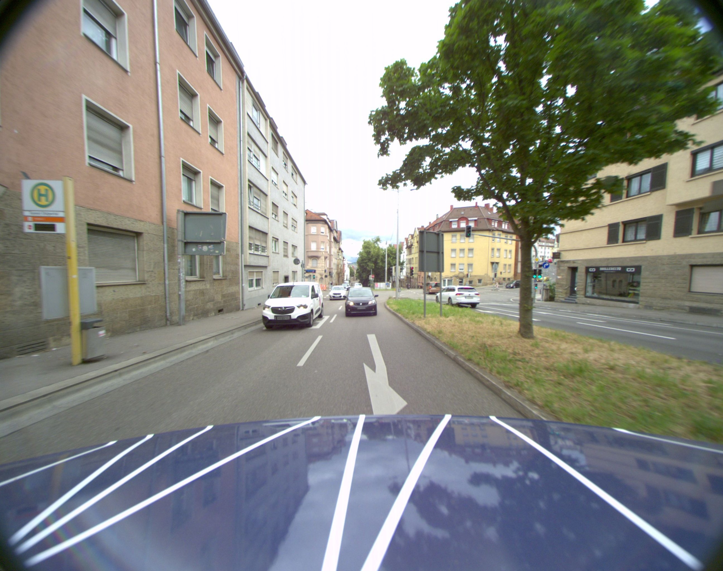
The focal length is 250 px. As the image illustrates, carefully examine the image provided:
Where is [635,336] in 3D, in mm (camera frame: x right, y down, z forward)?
(8630, 1507, 8035)

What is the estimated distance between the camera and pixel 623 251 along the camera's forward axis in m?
17.5

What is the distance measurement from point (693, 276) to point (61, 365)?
84.7 ft

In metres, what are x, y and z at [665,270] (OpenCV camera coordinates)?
(17.95, -1.07, 15.06)

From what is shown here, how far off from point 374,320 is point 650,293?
17.8 metres

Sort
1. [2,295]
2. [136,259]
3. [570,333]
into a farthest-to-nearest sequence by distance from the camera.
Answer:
[570,333] → [136,259] → [2,295]

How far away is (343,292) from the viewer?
28.8 meters

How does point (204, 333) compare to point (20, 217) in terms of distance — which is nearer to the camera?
point (20, 217)

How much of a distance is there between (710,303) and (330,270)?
5471cm

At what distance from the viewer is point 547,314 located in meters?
14.1

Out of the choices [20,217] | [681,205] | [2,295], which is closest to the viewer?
[20,217]

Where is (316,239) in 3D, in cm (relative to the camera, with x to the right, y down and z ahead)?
(-918, -952, 4981)

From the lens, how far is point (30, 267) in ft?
16.8

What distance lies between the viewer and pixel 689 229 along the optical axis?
14016 millimetres

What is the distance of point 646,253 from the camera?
16073 mm

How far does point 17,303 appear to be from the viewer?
4.95 metres

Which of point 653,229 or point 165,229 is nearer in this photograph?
point 165,229

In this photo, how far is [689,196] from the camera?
1365 cm

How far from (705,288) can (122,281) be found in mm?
25870

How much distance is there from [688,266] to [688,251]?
2.70 ft

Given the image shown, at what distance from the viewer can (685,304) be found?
1414cm

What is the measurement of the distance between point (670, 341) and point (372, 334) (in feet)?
28.5

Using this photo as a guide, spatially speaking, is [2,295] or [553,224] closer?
[553,224]
